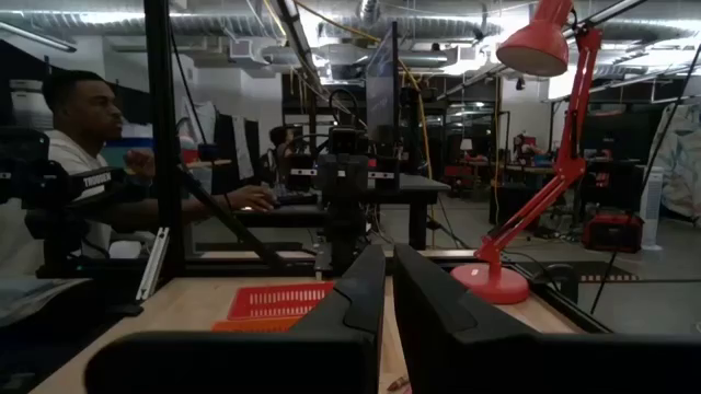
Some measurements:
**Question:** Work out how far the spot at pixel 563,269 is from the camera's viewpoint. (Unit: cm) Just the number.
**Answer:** 67

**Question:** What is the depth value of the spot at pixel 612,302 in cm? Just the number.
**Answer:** 248

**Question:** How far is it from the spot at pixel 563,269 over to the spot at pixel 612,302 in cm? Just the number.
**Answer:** 237

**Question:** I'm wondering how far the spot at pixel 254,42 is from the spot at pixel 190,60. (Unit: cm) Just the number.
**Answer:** 101

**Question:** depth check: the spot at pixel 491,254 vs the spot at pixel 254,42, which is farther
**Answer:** spot at pixel 254,42

